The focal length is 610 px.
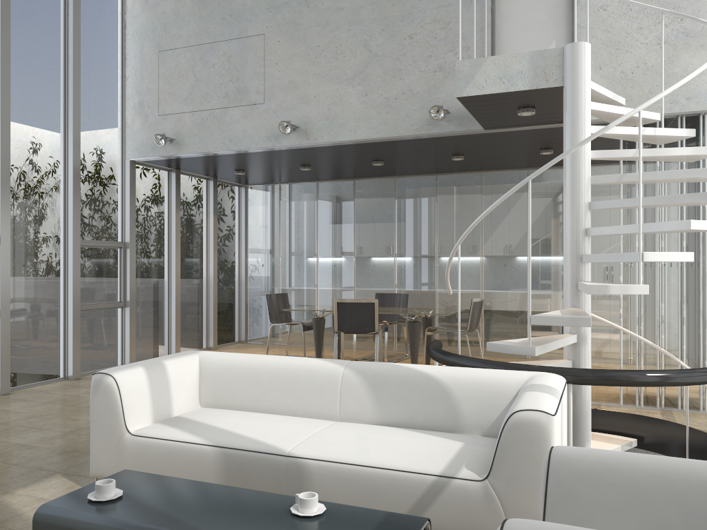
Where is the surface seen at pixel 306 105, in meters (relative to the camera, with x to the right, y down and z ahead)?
(-0.53, -1.81, 6.94)

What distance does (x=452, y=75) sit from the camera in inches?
248

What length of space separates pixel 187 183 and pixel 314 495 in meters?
7.55

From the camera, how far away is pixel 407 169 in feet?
28.7

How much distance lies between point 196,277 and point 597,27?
6.41 m

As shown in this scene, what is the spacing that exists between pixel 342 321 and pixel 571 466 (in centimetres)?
545

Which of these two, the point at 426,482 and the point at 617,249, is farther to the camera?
the point at 617,249

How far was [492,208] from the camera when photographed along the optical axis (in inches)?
161

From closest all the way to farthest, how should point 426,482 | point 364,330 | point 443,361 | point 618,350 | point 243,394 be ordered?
point 426,482 < point 243,394 < point 443,361 < point 364,330 < point 618,350

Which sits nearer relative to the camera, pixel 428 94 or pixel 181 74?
pixel 428 94

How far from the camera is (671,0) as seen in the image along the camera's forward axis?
18.2 feet

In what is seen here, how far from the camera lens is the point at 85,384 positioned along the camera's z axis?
6.82 meters

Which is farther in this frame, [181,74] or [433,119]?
[181,74]

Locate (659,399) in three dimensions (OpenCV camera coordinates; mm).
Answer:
(2801, 1238, 5614)

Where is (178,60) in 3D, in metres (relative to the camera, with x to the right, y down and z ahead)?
(-2.18, -2.55, 7.62)

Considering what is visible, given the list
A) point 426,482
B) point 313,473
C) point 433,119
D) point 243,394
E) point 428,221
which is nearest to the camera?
point 426,482

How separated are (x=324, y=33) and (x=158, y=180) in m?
3.28

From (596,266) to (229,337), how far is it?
582cm

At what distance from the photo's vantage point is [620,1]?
5.71m

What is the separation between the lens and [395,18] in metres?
6.54

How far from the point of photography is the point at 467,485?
8.95 ft

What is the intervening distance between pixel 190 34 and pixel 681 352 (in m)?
6.58

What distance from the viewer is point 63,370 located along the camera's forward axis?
23.2ft
